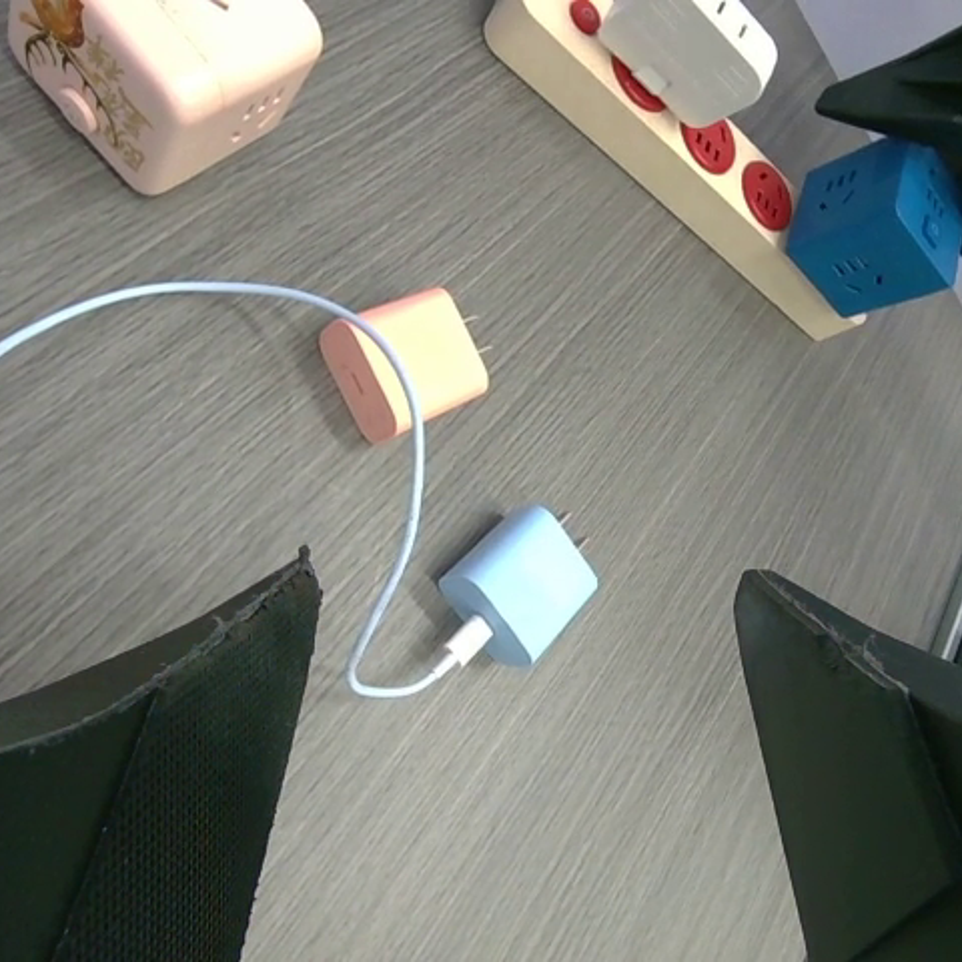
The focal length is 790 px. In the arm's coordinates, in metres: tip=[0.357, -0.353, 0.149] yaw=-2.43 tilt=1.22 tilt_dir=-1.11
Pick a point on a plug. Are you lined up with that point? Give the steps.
Plug: at (524, 582)
Going straight down, the gripper lands at: (370, 617)
Error right in the picture ≈ 0.067 m
Error up in the picture ≈ 0.018 m
Picture right, in the arm's axes = (cos(yaw), sin(yaw)) = (cos(-2.43), sin(-2.43)) = (-0.757, -0.653)
Picture up, in the arm's axes = (-sin(yaw), cos(yaw)) = (0.653, -0.757)
Move = error right · picture right + error up · picture up = 0.067 · (-0.757, -0.653) + 0.018 · (0.653, -0.757) = (-0.039, -0.057) m
Target = tip + move = (0.357, -0.353) + (-0.039, -0.057) = (0.318, -0.410) m
Length of the move = √((-0.039)² + (-0.057)²) = 0.069 m
Lined up (within 0.02 m)? 0.069 ≥ 0.02, so no
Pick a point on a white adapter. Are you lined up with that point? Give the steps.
White adapter: at (702, 55)
Going straight down, the gripper lands at: (370, 617)
Error right in the picture ≈ 0.118 m
Error up in the picture ≈ 0.231 m
Picture right, in the arm's axes = (cos(yaw), sin(yaw)) = (cos(-2.43), sin(-2.43)) = (-0.757, -0.653)
Picture up, in the arm's axes = (-sin(yaw), cos(yaw)) = (0.653, -0.757)
Move = error right · picture right + error up · picture up = 0.118 · (-0.757, -0.653) + 0.231 · (0.653, -0.757) = (0.062, -0.252) m
Target = tip + move = (0.357, -0.353) + (0.062, -0.252) = (0.419, -0.605) m
Length of the move = √(0.062² + (-0.252)²) = 0.260 m
Lined up (within 0.02 m)? 0.260 ≥ 0.02, so no
